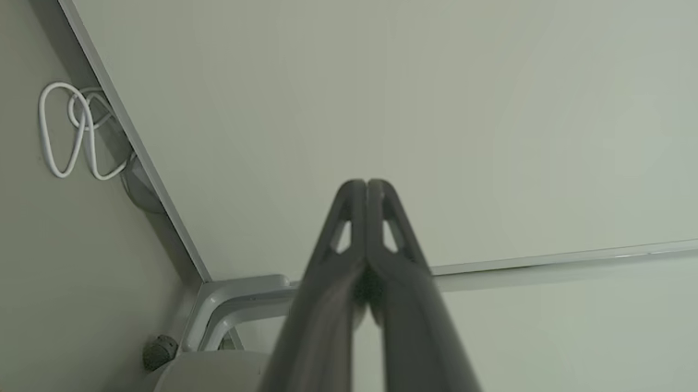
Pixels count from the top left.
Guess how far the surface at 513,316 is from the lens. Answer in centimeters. ~97.9 cm
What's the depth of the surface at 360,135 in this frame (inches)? ~29.5 in
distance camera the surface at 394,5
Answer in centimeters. ~62.0 cm
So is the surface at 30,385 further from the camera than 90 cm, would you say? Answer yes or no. no
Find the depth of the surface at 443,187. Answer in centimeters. ~80.1 cm
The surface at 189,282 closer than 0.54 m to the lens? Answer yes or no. no
